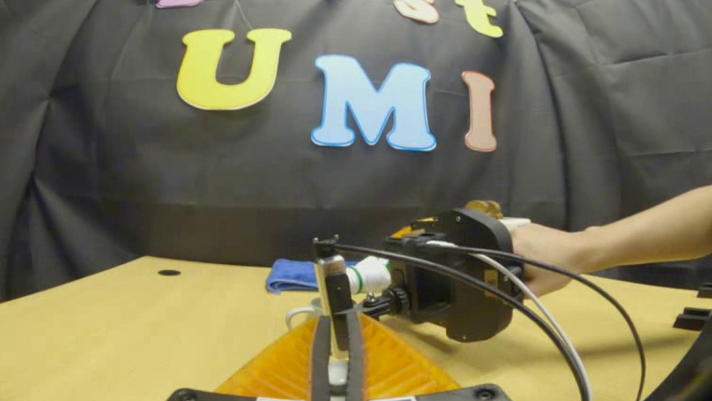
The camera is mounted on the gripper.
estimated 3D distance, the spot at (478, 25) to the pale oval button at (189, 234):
Not in view.
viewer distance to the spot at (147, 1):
26.5 in.
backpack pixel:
No backpack in view.
